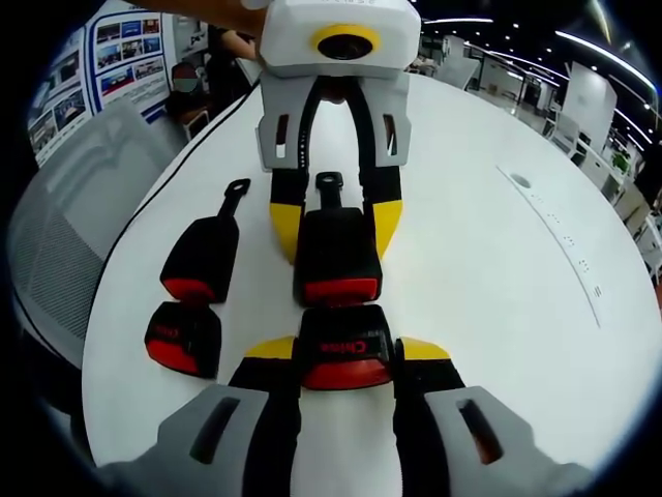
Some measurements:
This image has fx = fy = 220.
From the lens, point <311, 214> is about 0.159 m away.
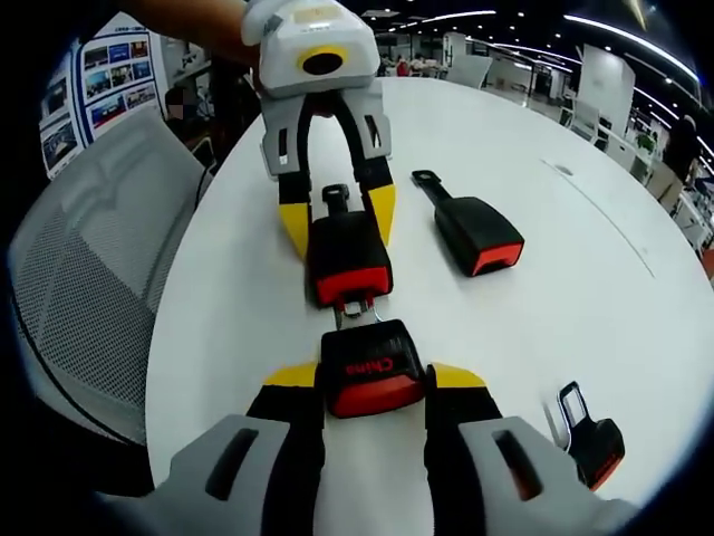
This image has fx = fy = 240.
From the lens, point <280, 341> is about 0.145 m away.
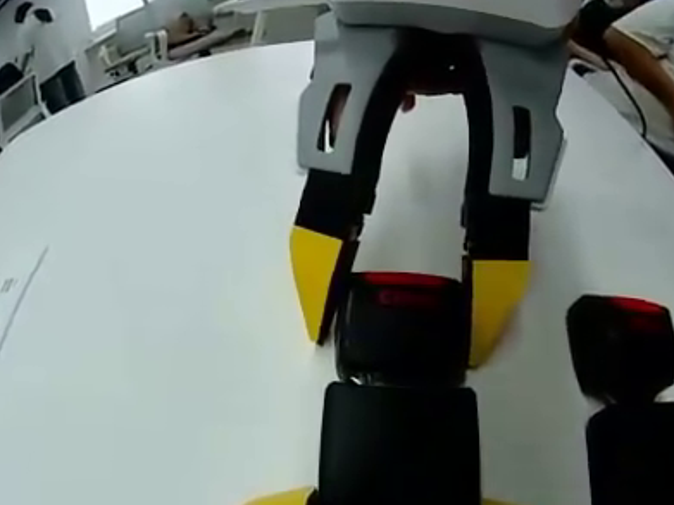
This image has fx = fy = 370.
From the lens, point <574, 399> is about 0.123 m away.
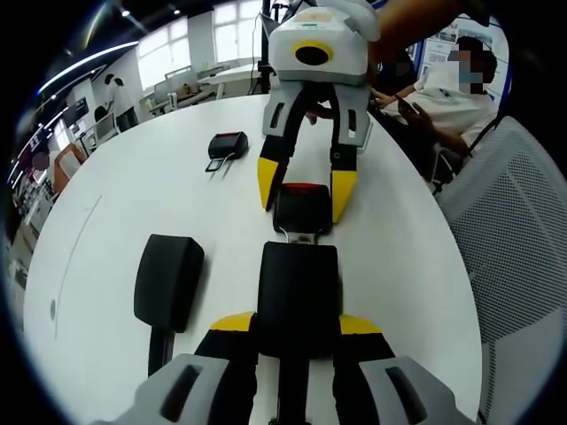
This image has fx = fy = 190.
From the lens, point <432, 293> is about 0.127 m away.
